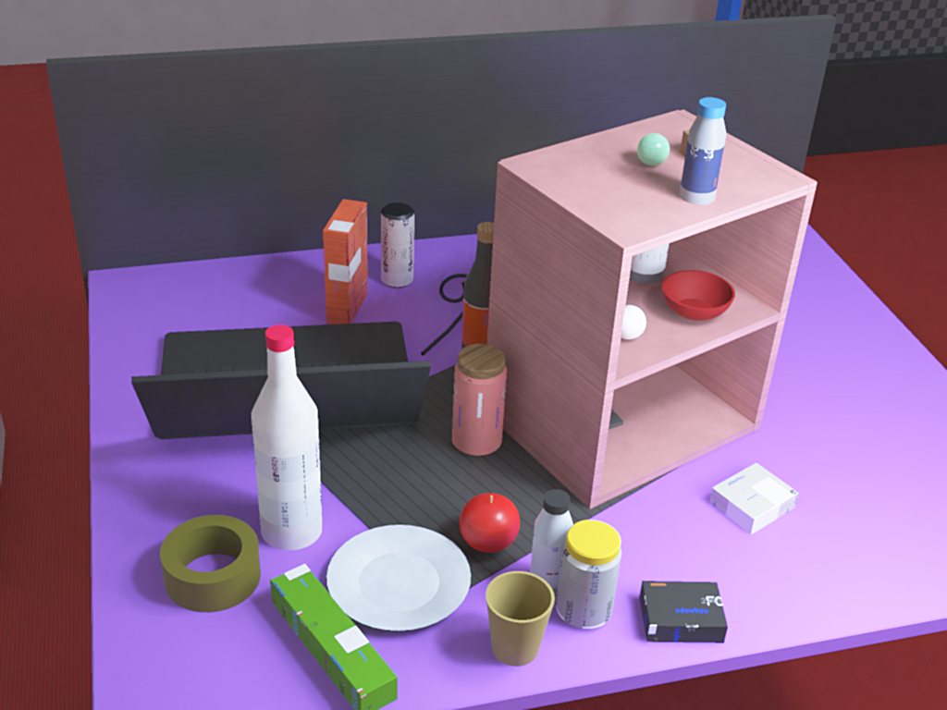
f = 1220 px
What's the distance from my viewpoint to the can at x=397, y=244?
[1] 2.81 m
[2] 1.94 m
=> 2
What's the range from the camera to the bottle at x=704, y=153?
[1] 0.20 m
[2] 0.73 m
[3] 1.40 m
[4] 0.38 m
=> 3
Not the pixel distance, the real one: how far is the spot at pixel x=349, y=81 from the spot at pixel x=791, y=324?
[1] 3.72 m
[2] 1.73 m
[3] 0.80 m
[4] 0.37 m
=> 3
